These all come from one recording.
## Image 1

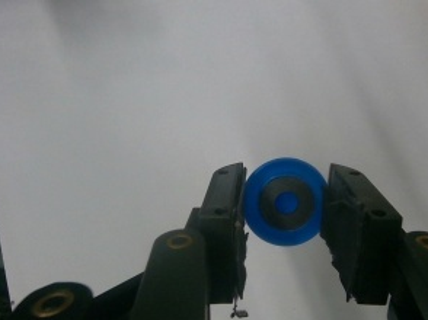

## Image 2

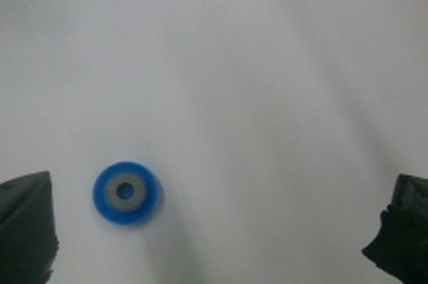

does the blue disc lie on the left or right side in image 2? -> left
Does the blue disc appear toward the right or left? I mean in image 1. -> right
